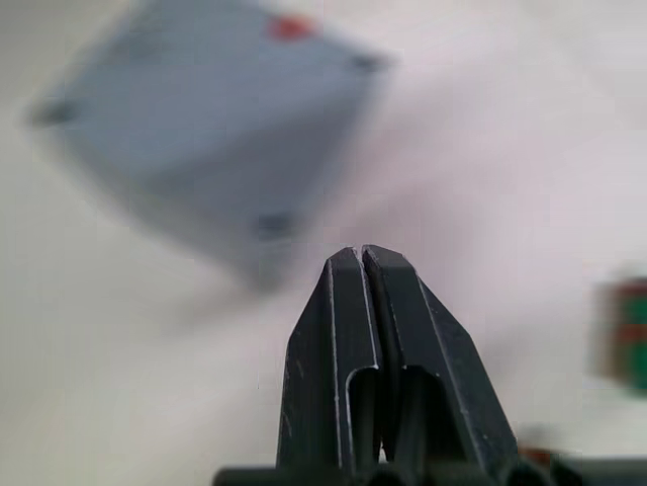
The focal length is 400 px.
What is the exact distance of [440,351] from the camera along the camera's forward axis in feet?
0.21

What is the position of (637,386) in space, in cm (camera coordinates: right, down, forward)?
(10.7, 5.1, 13.3)

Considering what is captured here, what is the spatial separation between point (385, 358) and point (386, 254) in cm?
2.7

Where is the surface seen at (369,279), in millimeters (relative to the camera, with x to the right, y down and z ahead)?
(9, 8, 78)

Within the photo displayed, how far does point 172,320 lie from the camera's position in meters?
0.13

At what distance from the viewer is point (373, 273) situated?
0.08 m

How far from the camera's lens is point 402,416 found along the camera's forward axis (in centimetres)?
6.2

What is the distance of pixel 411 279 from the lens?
7.6 cm

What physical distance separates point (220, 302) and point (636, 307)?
15.1 centimetres

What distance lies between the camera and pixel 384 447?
6.4cm

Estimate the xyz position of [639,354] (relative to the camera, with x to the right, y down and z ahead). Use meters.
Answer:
(0.112, 0.041, 0.138)

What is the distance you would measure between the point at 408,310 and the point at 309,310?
18 millimetres

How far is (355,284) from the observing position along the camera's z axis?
0.07 metres

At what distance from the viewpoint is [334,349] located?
0.06m

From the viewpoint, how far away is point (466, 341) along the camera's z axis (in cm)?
6.6
